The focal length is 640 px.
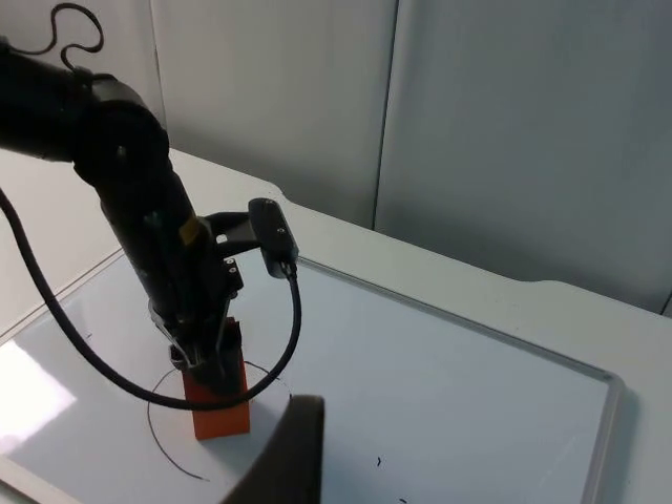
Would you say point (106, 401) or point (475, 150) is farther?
point (475, 150)

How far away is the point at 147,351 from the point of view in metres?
0.659

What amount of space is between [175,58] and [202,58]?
2.01 inches

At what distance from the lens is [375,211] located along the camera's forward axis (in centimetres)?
92.5

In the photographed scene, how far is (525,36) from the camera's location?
684mm

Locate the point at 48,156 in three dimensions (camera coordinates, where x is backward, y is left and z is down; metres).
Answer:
(-0.365, 0.162, -0.064)

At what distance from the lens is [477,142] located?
0.783 metres

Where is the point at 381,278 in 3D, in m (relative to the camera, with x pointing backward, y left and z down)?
(-0.785, -0.057, 0.011)

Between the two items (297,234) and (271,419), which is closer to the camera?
(271,419)

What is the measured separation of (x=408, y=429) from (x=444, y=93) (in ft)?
1.318

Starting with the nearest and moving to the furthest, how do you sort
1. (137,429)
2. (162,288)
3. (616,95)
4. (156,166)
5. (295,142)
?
(156,166), (162,288), (137,429), (616,95), (295,142)

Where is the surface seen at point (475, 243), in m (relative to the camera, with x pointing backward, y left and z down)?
(-0.869, -0.190, -0.037)

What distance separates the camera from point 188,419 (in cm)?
59.4

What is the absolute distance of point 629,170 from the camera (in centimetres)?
71.6

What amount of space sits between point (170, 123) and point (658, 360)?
0.775 metres

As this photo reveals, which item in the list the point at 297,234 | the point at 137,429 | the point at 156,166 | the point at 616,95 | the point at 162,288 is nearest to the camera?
the point at 156,166

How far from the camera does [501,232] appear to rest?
84.0 cm

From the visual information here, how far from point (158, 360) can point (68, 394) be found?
0.086m

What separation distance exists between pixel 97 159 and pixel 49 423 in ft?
1.050

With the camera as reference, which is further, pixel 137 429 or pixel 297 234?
pixel 297 234

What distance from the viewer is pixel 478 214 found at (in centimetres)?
84.2

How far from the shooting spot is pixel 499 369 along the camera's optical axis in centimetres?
67.2

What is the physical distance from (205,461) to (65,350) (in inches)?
8.07
